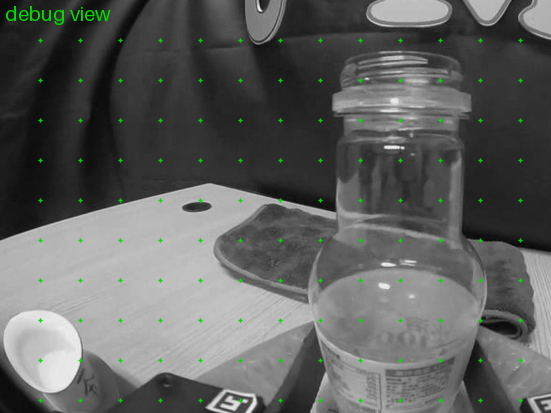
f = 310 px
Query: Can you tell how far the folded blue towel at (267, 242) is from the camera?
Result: 37.5 cm
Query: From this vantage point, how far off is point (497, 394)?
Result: 6.0 cm
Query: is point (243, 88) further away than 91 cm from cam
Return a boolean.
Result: False
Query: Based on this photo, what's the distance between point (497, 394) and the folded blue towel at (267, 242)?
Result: 32.4 cm
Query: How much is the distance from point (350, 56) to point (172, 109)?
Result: 53.3 cm
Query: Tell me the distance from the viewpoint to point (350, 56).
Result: 41.9 cm
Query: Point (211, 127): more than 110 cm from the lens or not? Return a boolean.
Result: False
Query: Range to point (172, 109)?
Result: 76.4 cm
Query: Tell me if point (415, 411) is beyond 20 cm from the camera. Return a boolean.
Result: False
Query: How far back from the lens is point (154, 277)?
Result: 34.8 cm
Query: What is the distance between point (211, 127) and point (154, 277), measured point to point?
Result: 46.1 cm
